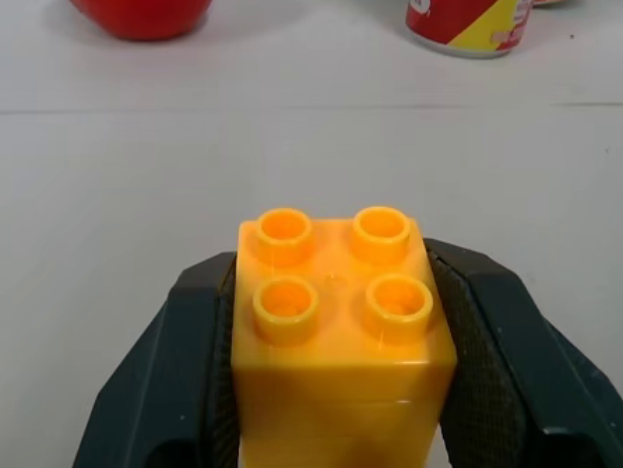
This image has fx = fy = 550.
Judging by eye, the yellow-orange cube located at (340, 354) is 0.077 m from the camera.
The depth of the spot at (373, 447) is 0.093 m.
Seen from the camera, the spot at (143, 363) lies at a depth of 0.069 m.
Of the spot at (84, 30) and the spot at (454, 433), the one sitting further away is the spot at (84, 30).
